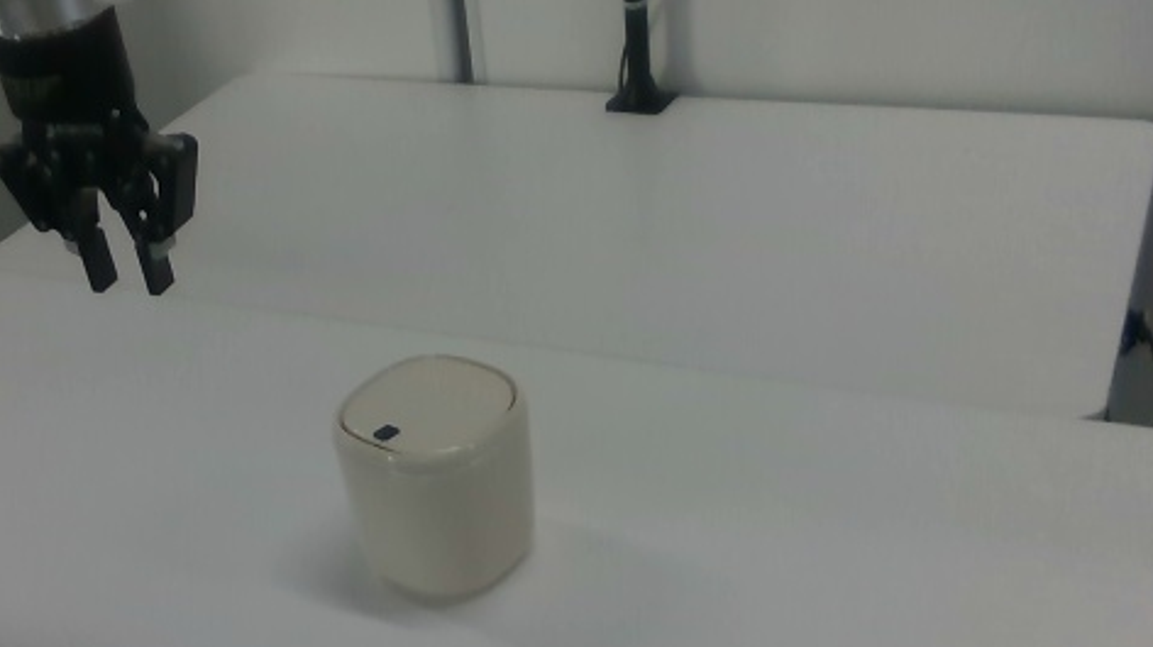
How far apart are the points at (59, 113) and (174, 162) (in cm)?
7.0
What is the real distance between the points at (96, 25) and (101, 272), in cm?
16.6
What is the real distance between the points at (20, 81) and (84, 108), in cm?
3.8
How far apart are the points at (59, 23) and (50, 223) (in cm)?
15.2
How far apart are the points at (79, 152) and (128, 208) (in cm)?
4.4
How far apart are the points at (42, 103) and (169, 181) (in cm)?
8.4
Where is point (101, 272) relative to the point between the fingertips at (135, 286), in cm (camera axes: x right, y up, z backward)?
-2.2, 0.9, 0.1
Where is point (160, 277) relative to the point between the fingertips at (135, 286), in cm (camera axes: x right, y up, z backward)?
2.0, 0.4, 2.2
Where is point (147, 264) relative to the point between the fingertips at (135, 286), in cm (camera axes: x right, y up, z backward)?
1.3, 1.1, 3.0
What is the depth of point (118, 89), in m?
0.86
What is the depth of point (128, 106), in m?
0.87
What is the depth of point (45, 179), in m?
0.94
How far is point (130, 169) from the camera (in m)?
0.89
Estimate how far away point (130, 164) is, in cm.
88.8
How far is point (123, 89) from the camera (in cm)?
86.8
